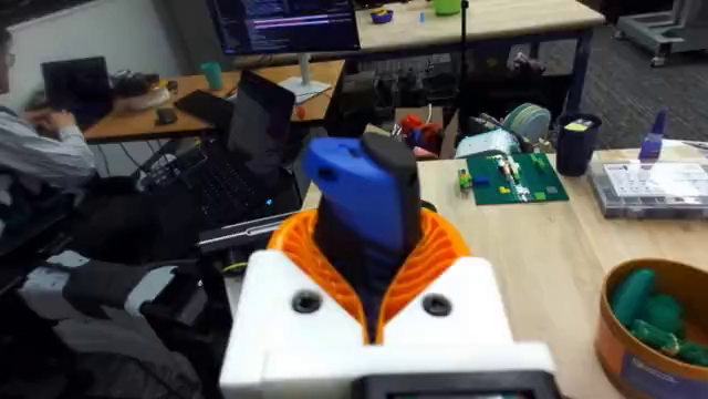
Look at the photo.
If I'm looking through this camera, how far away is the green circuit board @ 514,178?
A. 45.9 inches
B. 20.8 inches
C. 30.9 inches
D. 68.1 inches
C
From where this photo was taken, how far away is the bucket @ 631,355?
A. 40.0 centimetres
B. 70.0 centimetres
A
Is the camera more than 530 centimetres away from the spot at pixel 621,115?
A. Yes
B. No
B
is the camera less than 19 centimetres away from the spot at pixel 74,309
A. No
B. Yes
A
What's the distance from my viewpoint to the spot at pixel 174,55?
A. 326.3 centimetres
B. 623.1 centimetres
A
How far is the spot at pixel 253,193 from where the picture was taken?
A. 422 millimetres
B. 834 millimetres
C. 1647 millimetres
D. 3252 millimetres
B
